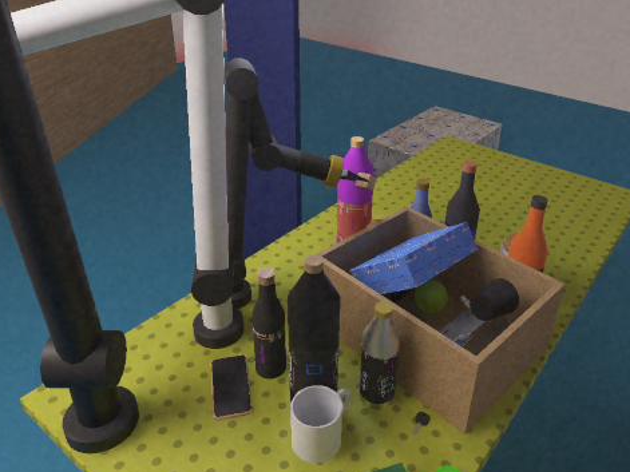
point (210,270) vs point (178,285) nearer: Point (210,270).
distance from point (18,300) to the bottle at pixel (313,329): 2183 mm.
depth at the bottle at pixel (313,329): 910 mm.
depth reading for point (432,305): 1199 mm.
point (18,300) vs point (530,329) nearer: Point (530,329).
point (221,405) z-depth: 1037 mm.
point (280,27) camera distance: 1978 mm.
